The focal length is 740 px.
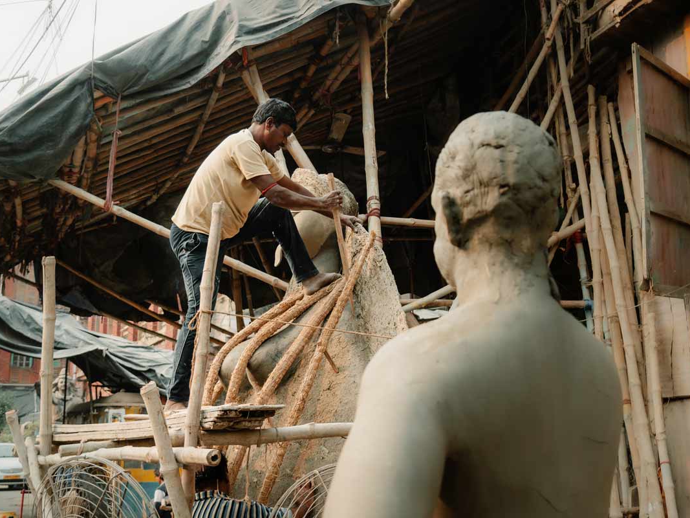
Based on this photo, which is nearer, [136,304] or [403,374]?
[403,374]

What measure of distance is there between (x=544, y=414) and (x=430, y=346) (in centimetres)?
24

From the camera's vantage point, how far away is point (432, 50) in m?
7.79

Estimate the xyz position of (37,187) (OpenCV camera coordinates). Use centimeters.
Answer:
(-252, -59, 613)

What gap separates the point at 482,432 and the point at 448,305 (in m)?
6.05

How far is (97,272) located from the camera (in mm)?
7951

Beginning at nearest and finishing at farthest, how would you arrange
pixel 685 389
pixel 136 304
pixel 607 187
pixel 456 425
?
pixel 456 425, pixel 685 389, pixel 607 187, pixel 136 304

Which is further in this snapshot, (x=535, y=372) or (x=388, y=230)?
(x=388, y=230)

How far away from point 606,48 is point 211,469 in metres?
4.56

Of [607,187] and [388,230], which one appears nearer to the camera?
[607,187]

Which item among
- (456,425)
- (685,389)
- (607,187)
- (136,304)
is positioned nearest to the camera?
(456,425)

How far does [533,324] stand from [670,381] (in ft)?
14.1

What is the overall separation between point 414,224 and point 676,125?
90.2 inches

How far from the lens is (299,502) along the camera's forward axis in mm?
3992

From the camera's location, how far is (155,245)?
26.5 ft

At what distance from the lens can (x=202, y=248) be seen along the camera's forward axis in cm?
412

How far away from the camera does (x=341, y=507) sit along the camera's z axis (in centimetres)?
112

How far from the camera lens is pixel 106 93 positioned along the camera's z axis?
5640 mm

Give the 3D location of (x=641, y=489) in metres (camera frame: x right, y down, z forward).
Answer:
(2.01, 1.56, 4.98)

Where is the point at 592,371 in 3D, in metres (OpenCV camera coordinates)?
(0.46, 0.21, 1.38)

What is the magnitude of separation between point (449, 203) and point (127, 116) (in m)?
5.03

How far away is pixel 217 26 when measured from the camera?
5.82m

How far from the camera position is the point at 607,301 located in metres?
5.60
